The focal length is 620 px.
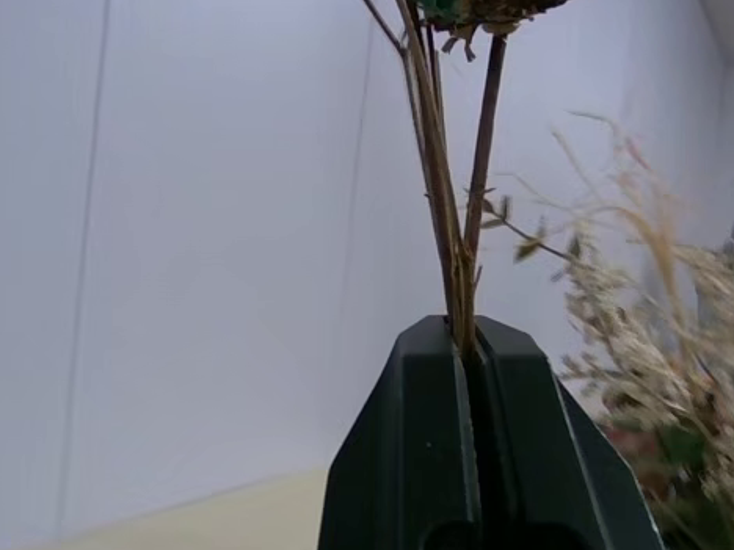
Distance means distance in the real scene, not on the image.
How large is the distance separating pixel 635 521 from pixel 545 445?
0.012 m

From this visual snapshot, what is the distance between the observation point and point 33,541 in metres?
0.529

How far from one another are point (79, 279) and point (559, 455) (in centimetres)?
54.9

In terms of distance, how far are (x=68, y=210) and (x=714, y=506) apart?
20.04 inches

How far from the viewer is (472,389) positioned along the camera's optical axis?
3.04 inches

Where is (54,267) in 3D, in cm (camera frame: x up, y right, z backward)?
(0.6, -25.7, -52.6)

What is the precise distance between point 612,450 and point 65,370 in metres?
0.556

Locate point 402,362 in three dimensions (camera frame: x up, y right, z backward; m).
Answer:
(-0.011, 0.004, -0.074)

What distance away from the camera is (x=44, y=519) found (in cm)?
53.5

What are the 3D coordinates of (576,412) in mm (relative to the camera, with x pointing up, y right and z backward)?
(-16, 24, -70)

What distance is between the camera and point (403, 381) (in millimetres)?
71

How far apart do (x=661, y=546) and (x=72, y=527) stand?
60.8 cm

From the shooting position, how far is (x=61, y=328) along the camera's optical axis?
53.5 cm

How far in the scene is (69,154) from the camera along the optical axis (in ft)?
1.735

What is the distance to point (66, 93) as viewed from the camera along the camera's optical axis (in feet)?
1.717

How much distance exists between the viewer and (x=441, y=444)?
63mm

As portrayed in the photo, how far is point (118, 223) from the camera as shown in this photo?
0.565 metres

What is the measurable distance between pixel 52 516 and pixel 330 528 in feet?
1.898
